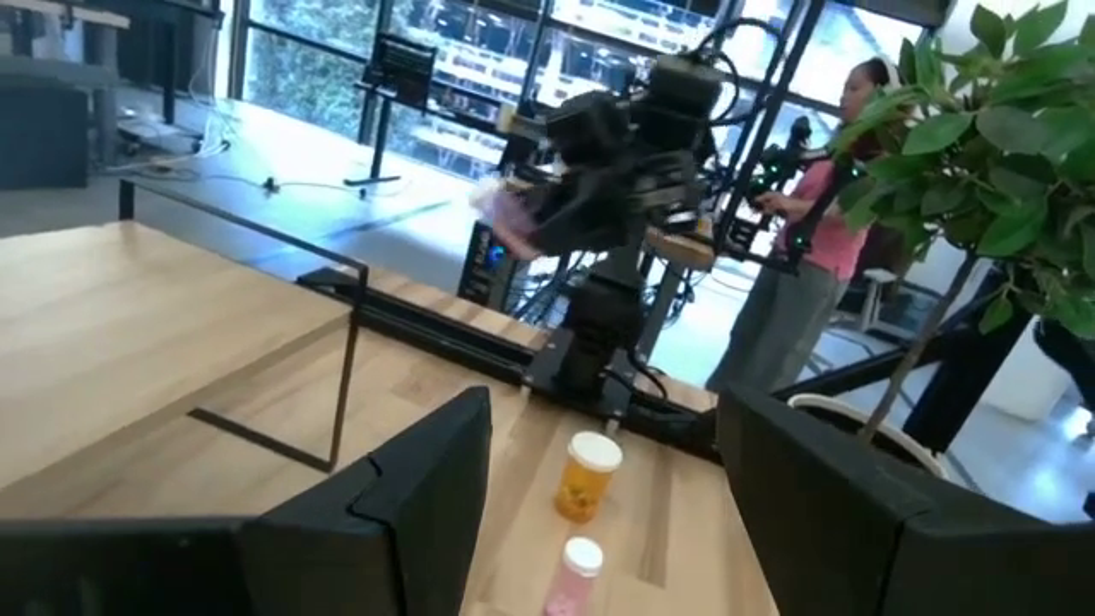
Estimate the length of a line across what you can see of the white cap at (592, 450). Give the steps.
Actual size ≈ 4.4 cm
Edges: (572, 440), (620, 464)
Size in the image = √((620 - 572)² + (464 - 440)²) = 54 px
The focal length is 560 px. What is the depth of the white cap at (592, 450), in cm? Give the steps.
Distance = focal length × actual size / size in the image = 560 × 4.4 / 54 = 45.6 cm
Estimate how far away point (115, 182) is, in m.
2.992
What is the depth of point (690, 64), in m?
0.439
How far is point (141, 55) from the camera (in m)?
3.556
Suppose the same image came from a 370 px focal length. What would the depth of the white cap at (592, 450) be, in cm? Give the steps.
Distance = focal length × actual size / size in the image = 370 × 4.4 / 54 = 30.1 cm
